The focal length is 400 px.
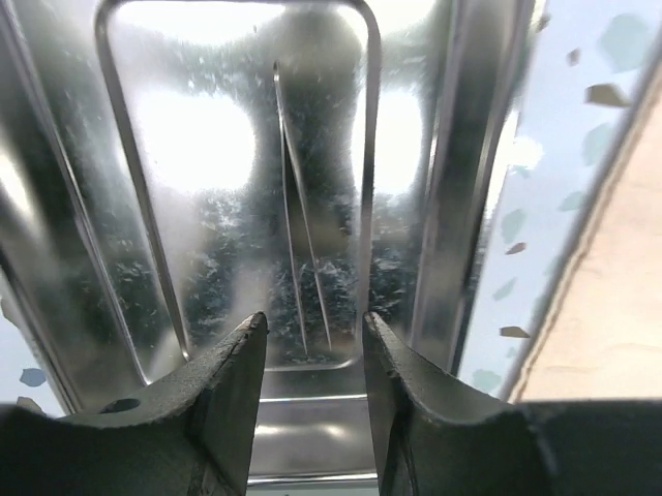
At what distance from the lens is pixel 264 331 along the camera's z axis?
0.453 ft

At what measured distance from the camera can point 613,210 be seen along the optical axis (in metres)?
0.17

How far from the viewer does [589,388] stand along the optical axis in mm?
230

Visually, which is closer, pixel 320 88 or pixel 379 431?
pixel 379 431

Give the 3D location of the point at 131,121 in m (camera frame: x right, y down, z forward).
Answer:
(-0.075, -0.047, 0.145)

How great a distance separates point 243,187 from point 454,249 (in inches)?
3.35

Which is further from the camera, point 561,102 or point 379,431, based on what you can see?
point 561,102

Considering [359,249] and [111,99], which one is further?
[359,249]

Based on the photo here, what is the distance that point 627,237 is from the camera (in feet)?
0.58

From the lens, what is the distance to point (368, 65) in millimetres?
139

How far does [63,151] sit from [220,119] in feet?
0.20

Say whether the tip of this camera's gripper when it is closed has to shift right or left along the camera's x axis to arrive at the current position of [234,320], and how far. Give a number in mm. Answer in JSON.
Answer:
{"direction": "left", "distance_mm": 42}

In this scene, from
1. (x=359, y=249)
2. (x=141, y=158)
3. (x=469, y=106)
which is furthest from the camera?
(x=359, y=249)

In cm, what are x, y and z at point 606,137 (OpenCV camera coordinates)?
(10.7, -4.5, 15.8)

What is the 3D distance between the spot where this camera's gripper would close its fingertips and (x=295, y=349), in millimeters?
67

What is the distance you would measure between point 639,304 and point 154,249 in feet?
0.77

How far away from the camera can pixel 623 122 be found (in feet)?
0.51

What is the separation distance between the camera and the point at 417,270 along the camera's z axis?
18.7cm

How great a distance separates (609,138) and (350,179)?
0.10 m

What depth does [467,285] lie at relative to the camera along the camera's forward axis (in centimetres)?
13.8

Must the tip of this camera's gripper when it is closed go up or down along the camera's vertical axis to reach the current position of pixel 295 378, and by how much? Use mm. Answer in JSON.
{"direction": "down", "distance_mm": 45}

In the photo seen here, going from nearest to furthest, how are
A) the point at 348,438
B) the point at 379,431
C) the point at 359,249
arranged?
the point at 379,431 < the point at 359,249 < the point at 348,438

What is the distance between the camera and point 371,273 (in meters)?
0.19

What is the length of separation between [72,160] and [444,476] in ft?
0.54

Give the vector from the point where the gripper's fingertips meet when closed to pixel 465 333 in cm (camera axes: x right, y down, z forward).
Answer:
(5.6, 0.6, 0.1)

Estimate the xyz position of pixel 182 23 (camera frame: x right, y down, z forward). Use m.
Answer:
(-0.051, -0.074, 0.130)

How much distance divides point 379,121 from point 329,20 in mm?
38
